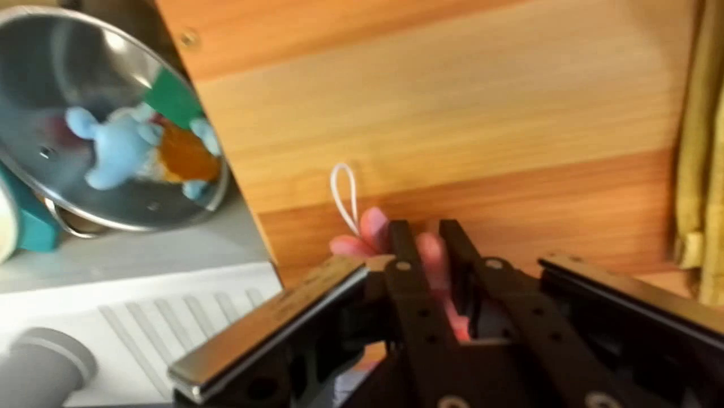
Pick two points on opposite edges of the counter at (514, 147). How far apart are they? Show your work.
Actual size ~ 17.2 cm
Edge pixels: (223, 147), (674, 147)
Size in pixels = 674 - 223 = 451 px
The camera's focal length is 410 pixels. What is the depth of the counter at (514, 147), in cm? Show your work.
Distance = focal length * actual size / size in pixels = 410 * 17.2 / 451 = 15.6 cm
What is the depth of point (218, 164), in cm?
25.5
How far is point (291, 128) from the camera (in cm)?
16.6
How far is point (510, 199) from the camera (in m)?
0.169
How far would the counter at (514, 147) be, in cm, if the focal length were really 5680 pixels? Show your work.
Distance = focal length * actual size / size in pixels = 5680 * 17.2 / 451 = 216.6 cm
